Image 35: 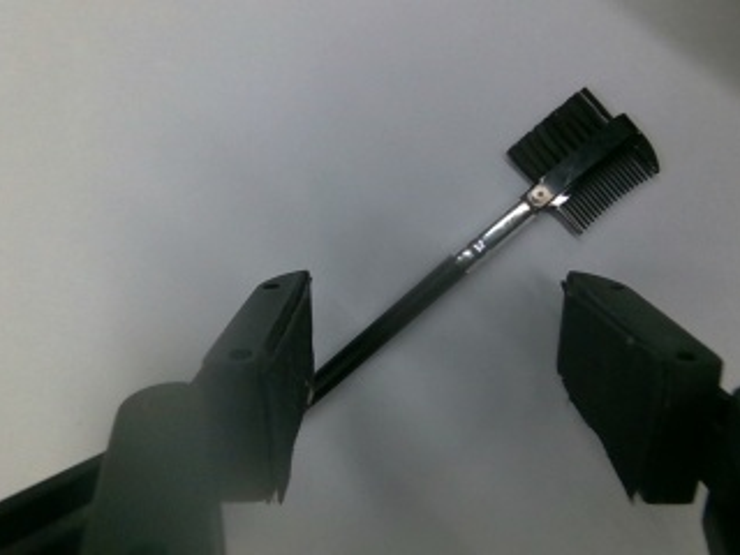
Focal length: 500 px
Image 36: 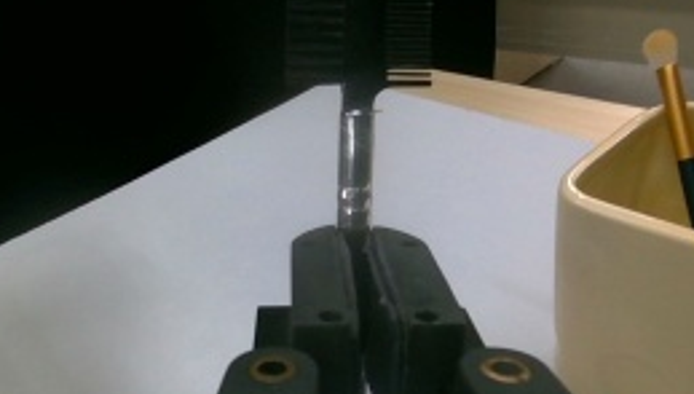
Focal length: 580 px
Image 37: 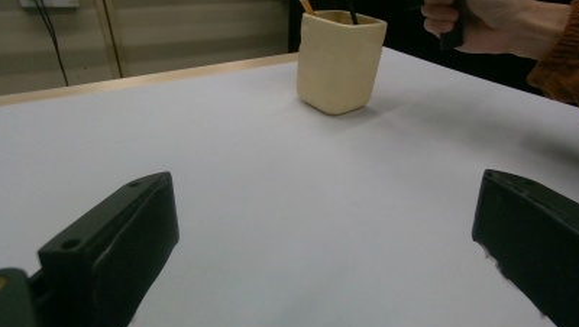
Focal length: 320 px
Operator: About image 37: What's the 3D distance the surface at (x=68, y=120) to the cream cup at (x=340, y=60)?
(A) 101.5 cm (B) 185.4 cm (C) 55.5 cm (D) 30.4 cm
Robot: D
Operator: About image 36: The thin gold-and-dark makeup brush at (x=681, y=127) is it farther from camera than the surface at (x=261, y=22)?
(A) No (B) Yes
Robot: A
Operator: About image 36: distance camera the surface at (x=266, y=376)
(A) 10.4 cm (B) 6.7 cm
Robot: B
